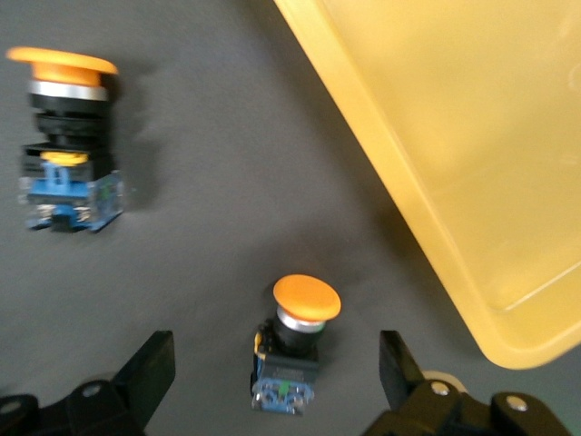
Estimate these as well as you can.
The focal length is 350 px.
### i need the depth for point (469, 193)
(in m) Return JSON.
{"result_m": 0.209}

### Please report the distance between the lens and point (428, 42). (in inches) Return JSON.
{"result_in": 7.2}

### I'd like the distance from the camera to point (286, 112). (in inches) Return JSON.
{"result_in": 7.3}

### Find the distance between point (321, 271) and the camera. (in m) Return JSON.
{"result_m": 0.215}

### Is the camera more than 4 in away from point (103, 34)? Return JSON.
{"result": true}

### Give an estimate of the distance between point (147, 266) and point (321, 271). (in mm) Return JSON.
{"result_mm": 102}

